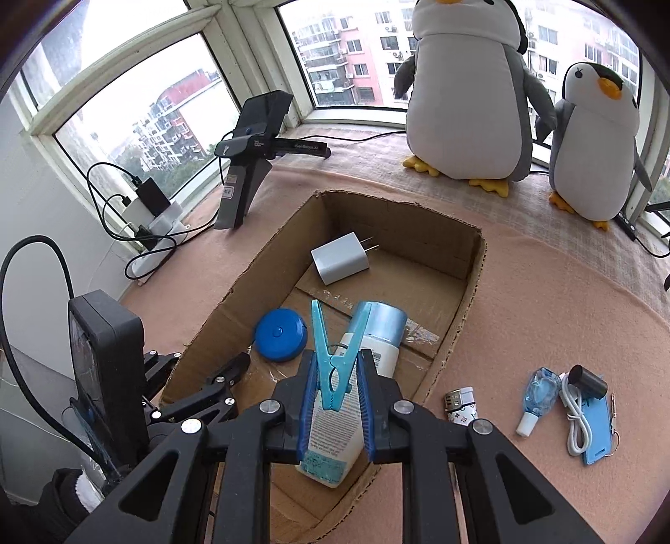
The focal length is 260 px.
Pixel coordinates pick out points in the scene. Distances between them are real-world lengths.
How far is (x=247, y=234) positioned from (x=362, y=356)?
286 mm

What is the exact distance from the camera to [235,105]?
445mm

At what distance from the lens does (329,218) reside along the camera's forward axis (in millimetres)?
266

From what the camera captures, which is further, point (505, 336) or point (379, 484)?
point (505, 336)

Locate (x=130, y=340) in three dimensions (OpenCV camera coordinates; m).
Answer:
(-0.097, 0.023, 0.091)

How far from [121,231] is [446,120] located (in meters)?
0.49

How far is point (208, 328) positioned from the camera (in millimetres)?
200

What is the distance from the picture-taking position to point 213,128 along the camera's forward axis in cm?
44.0

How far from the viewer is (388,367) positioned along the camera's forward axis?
0.572 feet

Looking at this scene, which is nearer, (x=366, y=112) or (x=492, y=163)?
(x=492, y=163)

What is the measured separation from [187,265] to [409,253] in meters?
0.32

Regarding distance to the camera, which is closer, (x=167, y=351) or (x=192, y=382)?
(x=192, y=382)

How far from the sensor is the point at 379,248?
0.26 metres

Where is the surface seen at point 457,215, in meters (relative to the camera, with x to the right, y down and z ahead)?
(0.138, -0.086, 0.264)

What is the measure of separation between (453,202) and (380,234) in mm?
117

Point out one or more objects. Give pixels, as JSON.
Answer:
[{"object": "cardboard box", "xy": [475, 268]}, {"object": "turquoise clothespin", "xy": [328, 359]}]

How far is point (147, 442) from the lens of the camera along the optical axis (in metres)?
0.10

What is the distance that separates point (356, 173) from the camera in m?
0.35
